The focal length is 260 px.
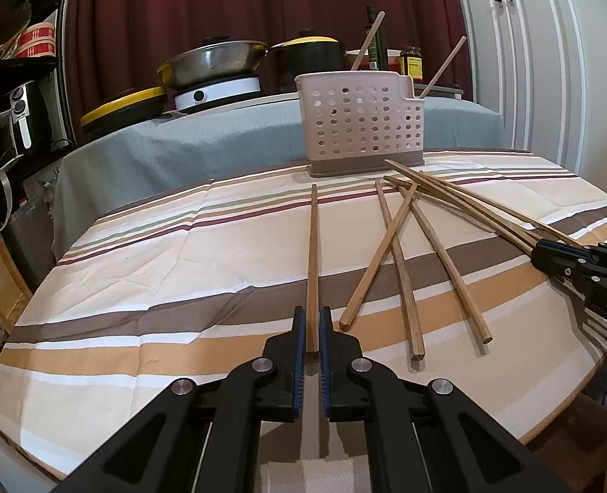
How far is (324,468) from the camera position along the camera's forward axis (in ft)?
0.246

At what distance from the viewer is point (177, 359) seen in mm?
127

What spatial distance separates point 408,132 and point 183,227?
332 mm

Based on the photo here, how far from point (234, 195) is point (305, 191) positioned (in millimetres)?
101

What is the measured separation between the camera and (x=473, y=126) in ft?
1.755

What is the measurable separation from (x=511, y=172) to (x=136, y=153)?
2.535 ft

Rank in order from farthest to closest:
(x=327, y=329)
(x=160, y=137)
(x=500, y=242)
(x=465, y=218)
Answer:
(x=160, y=137), (x=465, y=218), (x=500, y=242), (x=327, y=329)

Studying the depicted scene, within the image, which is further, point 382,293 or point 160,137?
point 160,137

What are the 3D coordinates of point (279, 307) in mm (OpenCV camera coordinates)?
(-15, 38, 156)

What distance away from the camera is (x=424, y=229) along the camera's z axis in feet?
0.672

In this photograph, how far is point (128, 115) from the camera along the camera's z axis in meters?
0.510

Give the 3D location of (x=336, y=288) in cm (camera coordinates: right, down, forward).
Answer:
(2.1, 2.7, 16.4)

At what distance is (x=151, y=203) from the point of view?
0.392 metres

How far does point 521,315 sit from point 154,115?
0.854m

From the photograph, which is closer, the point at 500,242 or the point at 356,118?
the point at 500,242

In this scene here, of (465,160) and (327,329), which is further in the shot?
(465,160)

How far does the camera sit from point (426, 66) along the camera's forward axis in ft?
2.756

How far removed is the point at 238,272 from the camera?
0.191 meters

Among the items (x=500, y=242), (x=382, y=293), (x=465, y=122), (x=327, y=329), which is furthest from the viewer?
(x=465, y=122)

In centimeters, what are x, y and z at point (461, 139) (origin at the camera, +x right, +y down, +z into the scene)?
(41.8, -28.9, 55.4)

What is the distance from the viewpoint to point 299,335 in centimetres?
9.8

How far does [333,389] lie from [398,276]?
0.111m

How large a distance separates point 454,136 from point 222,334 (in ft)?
2.274
